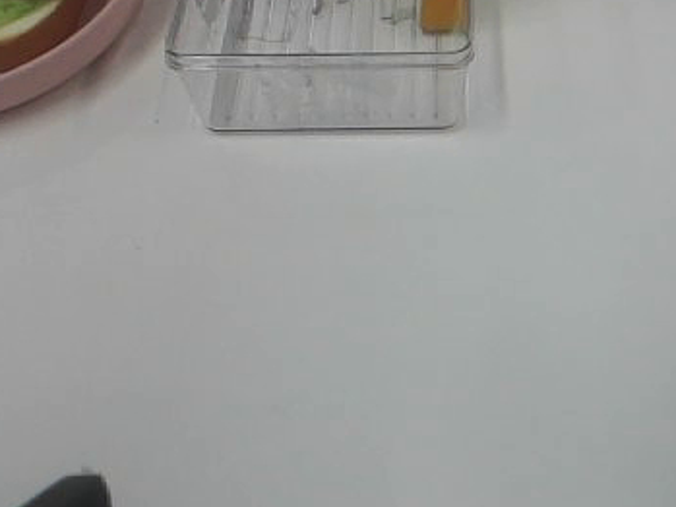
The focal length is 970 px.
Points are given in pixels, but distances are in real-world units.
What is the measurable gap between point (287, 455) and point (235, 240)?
0.345 ft

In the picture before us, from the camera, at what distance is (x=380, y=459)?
354mm

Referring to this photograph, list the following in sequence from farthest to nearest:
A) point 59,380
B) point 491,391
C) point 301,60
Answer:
point 301,60 → point 59,380 → point 491,391

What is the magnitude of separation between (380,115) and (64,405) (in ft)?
0.603

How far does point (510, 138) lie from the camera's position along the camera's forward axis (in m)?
0.443

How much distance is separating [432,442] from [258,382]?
73 mm

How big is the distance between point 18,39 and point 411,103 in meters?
0.189

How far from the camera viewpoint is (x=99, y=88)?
0.488 meters

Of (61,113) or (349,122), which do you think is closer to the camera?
(349,122)

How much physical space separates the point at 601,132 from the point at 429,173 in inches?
3.27

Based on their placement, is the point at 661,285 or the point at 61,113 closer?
the point at 661,285

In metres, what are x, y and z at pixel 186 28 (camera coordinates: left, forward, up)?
(0.066, 0.446, 0.100)

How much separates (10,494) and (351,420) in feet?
0.406

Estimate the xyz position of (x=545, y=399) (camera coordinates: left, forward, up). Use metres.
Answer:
(-0.079, 0.361, -0.056)

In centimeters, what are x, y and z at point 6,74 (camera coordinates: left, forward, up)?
(14.7, 45.7, 8.0)

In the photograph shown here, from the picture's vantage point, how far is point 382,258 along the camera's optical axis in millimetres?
409

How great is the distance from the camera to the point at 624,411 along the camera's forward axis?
13.97 inches

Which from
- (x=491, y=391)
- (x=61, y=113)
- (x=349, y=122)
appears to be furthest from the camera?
(x=61, y=113)

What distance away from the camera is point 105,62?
498 millimetres

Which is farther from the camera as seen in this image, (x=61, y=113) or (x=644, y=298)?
(x=61, y=113)

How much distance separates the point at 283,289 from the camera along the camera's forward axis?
1.327 feet

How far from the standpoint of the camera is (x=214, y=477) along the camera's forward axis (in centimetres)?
35.8

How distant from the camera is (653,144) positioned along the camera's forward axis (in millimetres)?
433
